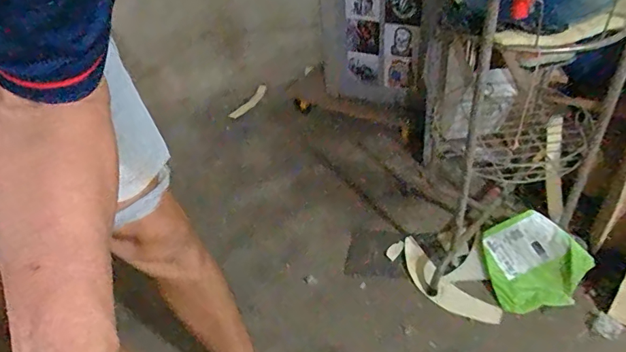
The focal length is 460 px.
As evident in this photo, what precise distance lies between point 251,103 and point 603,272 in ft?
3.99

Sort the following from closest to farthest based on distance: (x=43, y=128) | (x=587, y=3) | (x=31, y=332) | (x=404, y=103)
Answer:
(x=31, y=332) → (x=43, y=128) → (x=587, y=3) → (x=404, y=103)

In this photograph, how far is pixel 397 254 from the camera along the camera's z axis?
3.615 feet

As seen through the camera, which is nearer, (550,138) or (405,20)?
(550,138)

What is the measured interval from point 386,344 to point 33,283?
82.1 cm

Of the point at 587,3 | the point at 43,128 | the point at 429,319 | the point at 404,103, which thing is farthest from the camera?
the point at 404,103

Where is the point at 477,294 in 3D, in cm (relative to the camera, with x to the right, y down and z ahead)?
(35.4, 25.6, 99.3)

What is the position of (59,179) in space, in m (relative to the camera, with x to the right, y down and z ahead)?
(-0.146, 0.002, 0.266)

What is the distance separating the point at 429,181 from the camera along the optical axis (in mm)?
1247

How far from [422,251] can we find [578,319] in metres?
0.34

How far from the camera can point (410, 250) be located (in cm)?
109.9

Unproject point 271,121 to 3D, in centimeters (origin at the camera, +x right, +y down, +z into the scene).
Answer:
(-15.1, -19.8, 166.2)

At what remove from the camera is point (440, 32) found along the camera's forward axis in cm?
117.5

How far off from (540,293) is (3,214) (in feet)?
3.27

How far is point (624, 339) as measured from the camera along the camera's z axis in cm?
89.5

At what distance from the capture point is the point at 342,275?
110.7cm

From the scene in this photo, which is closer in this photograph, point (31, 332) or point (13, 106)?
point (31, 332)

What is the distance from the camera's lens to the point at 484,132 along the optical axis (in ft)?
3.90

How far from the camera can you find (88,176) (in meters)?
0.28

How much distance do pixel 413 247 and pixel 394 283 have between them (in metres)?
0.10

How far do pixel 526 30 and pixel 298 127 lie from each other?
3.392ft

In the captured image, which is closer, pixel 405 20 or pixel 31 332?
pixel 31 332

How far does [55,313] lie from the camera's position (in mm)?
223
